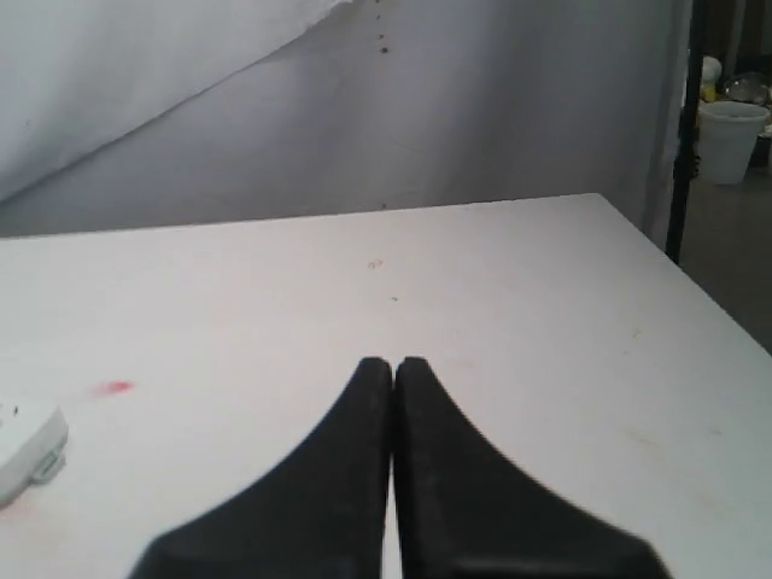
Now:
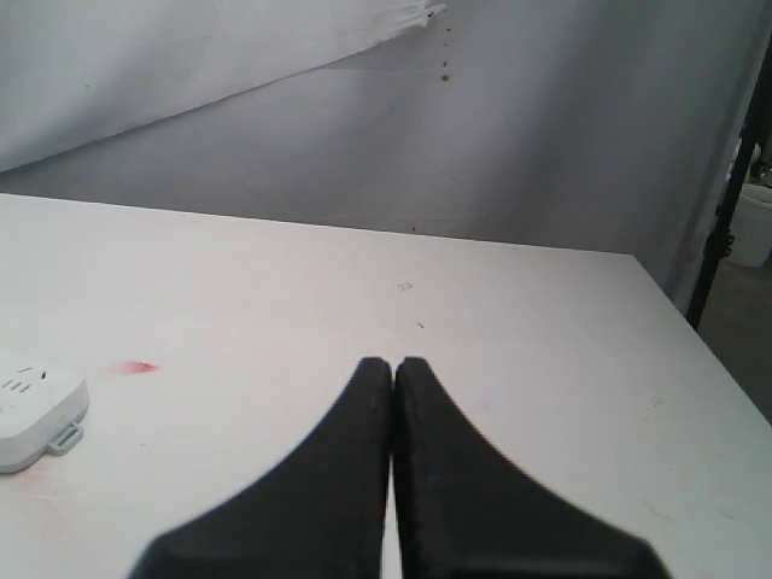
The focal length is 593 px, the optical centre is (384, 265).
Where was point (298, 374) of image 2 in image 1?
[276, 366]
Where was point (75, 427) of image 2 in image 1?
[56, 455]
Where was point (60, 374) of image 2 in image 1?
[32, 406]
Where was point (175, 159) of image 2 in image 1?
[131, 180]
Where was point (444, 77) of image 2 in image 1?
[383, 50]
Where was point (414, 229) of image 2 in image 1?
[383, 208]
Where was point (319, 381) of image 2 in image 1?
[297, 369]
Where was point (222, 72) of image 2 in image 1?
[161, 84]
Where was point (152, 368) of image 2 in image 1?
[127, 387]
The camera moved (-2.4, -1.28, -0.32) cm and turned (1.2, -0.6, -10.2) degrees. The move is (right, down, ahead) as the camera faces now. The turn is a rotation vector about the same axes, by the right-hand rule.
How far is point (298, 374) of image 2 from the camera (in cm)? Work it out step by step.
In image 1: (276, 366)
Lens distortion: small
Without the rotation = (276, 366) rotated by (-1.2, 0.6, 10.2) degrees = (265, 358)
Disparity in x = 265 - 298 = -33 px
Pixels from centre = 265 - 384 = -119 px
Depth = (focal length · move right - pixels from centre · move ahead) / disparity = (593 · (-2.4) - (-119) · (-0.32)) / (-33) = (-1423.2 - 38.08) / (-33) = -1461.28 / (-33) = 44.3 cm
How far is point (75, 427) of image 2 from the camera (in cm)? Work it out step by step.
In image 1: (56, 455)
Lens distortion: small
Without the rotation = (56, 455) rotated by (-1.2, 0.6, 10.2) degrees = (33, 407)
Disparity in x = 33 - 75 = -42 px
Pixels from centre = 33 - 384 = -351 px
Depth = (focal length · move right - pixels from centre · move ahead) / disparity = (593 · (-2.4) - (-351) · (-0.32)) / (-42) = (-1423.2 - 112.32) / (-42) = -1535.52 / (-42) = 36.6 cm
